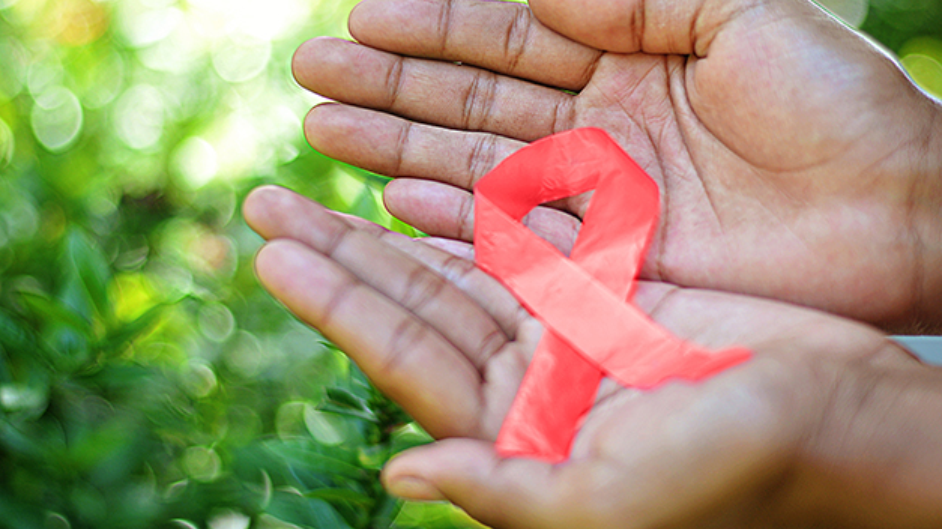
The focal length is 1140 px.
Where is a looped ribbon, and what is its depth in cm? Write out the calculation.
Position in the image: (579, 287)
Edges: (561, 134), (567, 456)
Size in pixels = √((567 - 561)² + (456 - 134)²) = 322 px
Physical size ≈ 8.9 cm
Distance from the camera = focal length × physical size / size in pixels = 1140 × 8.9 / 322 = 31.5 cm
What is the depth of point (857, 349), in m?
0.28
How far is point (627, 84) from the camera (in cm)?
35.2
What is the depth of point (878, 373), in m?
0.27
